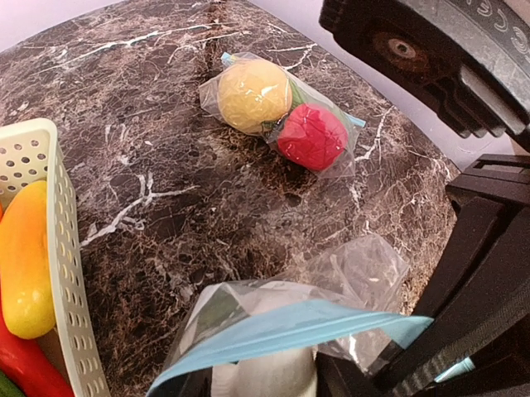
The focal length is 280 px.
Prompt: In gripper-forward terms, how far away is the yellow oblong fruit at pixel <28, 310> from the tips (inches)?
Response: Around 1.0 in to go.

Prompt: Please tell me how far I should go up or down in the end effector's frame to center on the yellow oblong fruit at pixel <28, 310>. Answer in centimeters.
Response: It's 2.7 cm down.

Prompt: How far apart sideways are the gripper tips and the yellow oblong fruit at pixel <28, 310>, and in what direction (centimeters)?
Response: Maybe 14.5 cm to the left.

